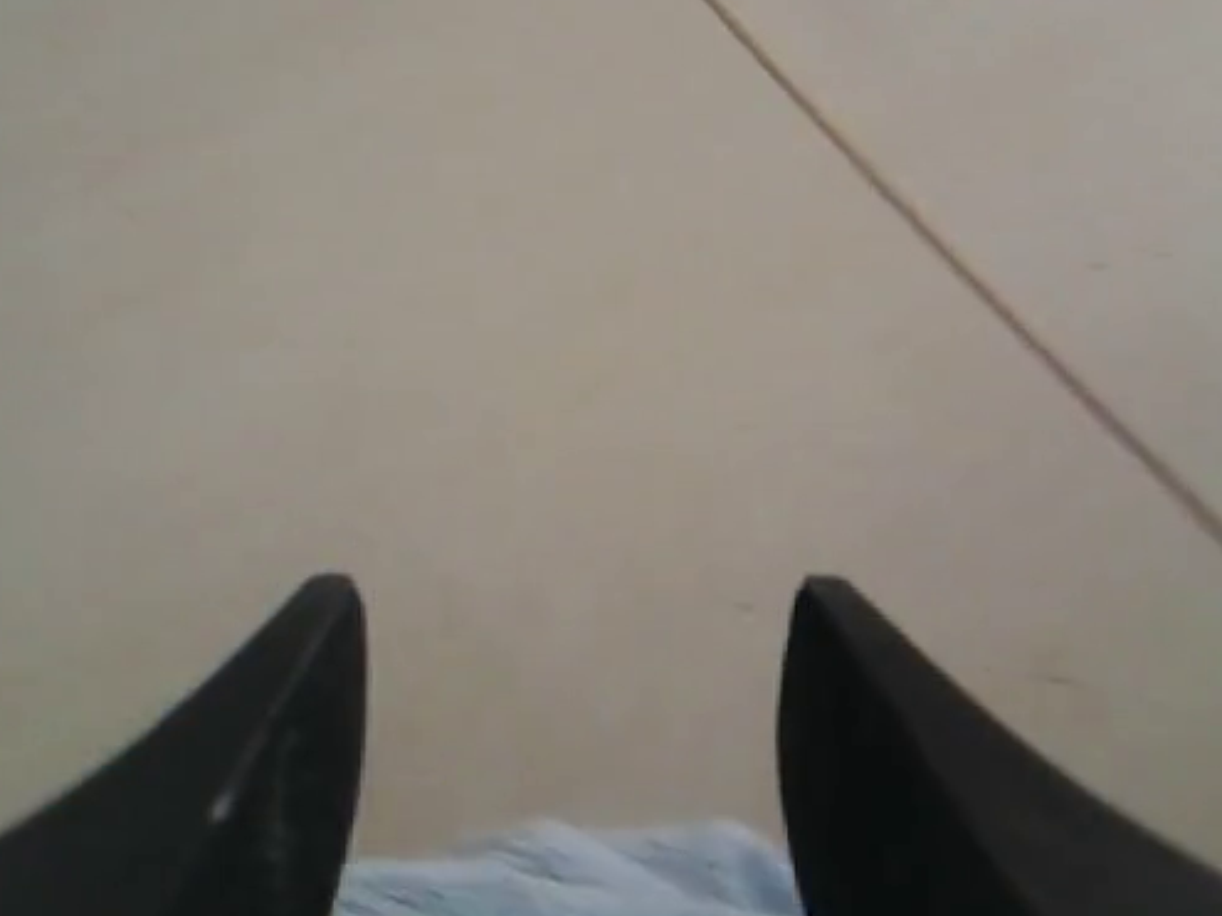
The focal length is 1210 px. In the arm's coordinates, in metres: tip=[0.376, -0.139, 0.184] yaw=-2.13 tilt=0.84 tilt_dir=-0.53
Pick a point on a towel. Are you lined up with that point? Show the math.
Towel: at (549, 902)
Where the gripper would land if lowered straight down: (592, 852)
Error right in the picture ≈ -0.011 m
Error up in the picture ≈ -0.011 m
Picture right, in the arm's axes = (cos(yaw), sin(yaw)) = (cos(-2.13), sin(-2.13)) = (-0.531, -0.848)
Picture up, in the arm's axes = (-sin(yaw), cos(yaw)) = (0.848, -0.531)
Move = error right × picture right + error up × picture up = -0.011 × (-0.531, -0.848) + (-0.011) × (0.848, -0.531) = (-0.003, 0.015) m
New position = tip + move = (0.376, -0.139) + (-0.003, 0.015) = (0.373, -0.124) m
Distance to move = √((-0.003)² + 0.015²) = 0.015 m
Lined up (within 0.02 m)? 0.015 < 0.02, so yes
